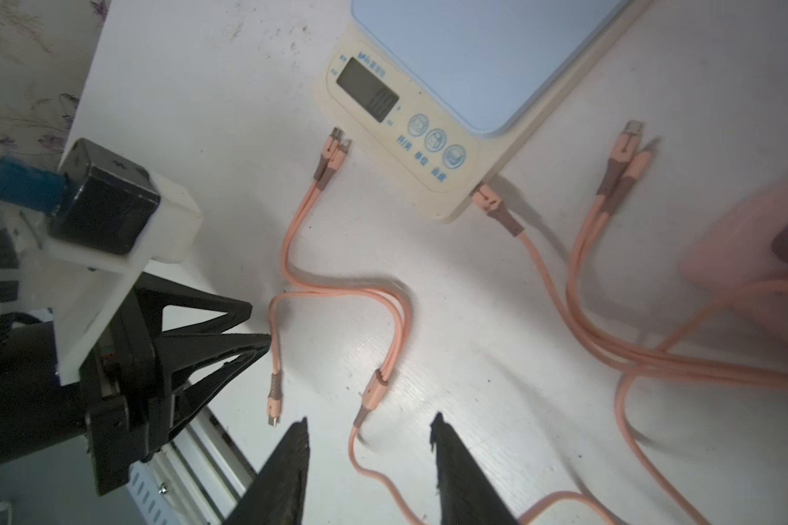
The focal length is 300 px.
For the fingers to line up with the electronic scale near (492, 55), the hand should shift 2.4 in to the right.
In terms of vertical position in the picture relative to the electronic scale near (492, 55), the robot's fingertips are further down.
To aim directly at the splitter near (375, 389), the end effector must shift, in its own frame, down.
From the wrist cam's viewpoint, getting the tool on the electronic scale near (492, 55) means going up.
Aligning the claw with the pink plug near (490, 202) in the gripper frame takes 2.6 in to the right and 1.7 in up.
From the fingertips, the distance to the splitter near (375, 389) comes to 4.3 in.
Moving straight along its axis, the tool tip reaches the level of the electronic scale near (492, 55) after 4.7 in.
